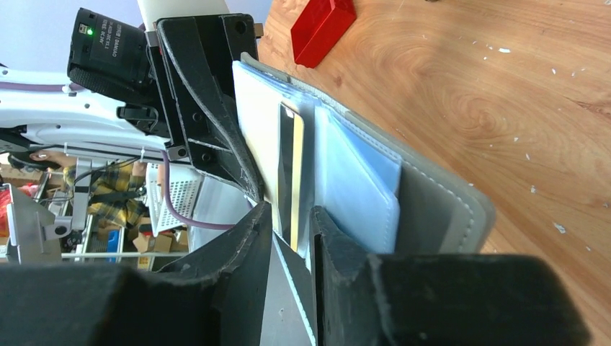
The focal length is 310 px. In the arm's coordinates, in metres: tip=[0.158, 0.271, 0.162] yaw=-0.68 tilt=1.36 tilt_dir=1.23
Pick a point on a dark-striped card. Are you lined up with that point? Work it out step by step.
Dark-striped card: at (291, 166)
Going straight down, the gripper lands at: (299, 209)
Offset right in the image ≈ 0.012 m (measured parallel to the ground, though from here the point appears left of the landing spot)
Offset up in the image ≈ 0.017 m
Image right, in the arm's axes = (cos(yaw), sin(yaw)) = (cos(-0.68), sin(-0.68)) = (0.778, -0.629)
Image up, in the arm's axes = (-sin(yaw), cos(yaw)) = (0.629, 0.778)
Move = offset right · image right + offset up · image up = 0.012 · (0.778, -0.629) + 0.017 · (0.629, 0.778) = (0.020, 0.006) m
Target = tip + move = (0.158, 0.271) + (0.020, 0.006) = (0.178, 0.277) m
Length of the move = √(0.020² + 0.006²) = 0.021 m
Lined up (within 0.02 m)? 0.021 ≥ 0.02, so no
